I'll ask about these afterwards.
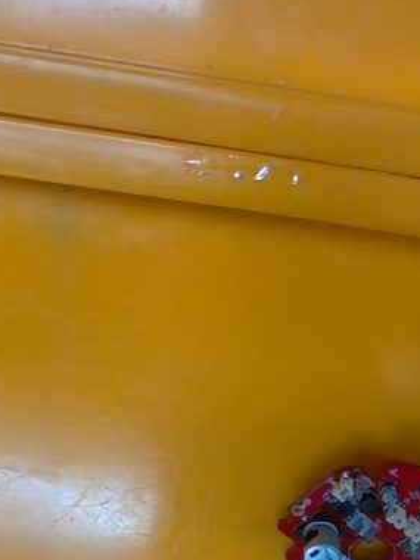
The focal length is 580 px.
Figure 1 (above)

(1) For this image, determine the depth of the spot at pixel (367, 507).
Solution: roughly 242 mm
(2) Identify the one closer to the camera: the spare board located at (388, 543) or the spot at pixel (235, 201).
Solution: the spot at pixel (235, 201)
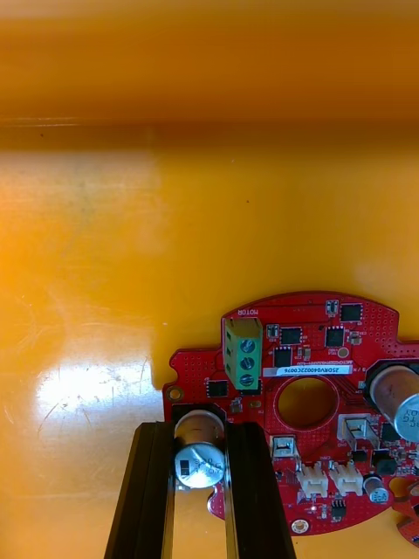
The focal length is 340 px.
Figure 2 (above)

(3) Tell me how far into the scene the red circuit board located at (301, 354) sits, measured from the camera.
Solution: roughly 108 mm
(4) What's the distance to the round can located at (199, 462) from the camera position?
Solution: roughly 96 mm
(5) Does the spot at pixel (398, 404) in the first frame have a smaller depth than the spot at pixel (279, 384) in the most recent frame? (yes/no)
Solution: no
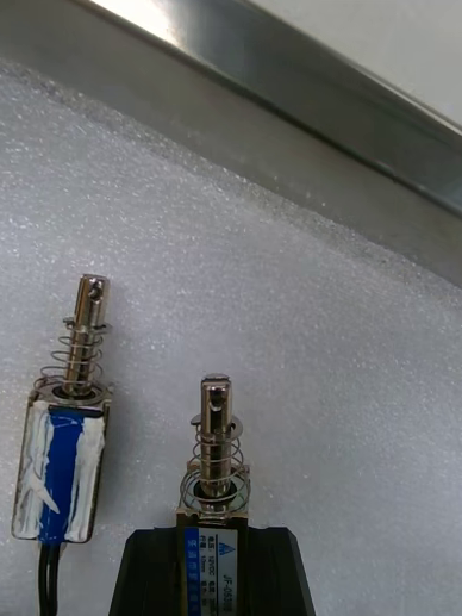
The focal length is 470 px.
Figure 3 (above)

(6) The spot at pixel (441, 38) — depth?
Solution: roughly 102 mm
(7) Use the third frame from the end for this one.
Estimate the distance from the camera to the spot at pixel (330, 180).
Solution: roughly 157 mm
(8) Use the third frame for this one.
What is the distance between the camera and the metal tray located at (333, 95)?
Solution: roughly 69 mm
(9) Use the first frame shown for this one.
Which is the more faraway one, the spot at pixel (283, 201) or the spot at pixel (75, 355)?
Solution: the spot at pixel (75, 355)
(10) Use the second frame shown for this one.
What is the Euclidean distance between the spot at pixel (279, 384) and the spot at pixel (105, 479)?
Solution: roughly 80 mm
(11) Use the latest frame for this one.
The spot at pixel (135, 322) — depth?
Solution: roughly 99 mm
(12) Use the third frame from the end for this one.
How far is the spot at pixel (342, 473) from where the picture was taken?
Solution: roughly 238 mm
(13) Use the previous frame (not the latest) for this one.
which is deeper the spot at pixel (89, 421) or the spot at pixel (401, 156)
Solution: the spot at pixel (89, 421)
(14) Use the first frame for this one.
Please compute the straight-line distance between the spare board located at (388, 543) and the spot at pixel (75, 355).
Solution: roughly 161 mm
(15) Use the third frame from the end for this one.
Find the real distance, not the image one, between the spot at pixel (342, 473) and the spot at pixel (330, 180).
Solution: roughly 137 mm
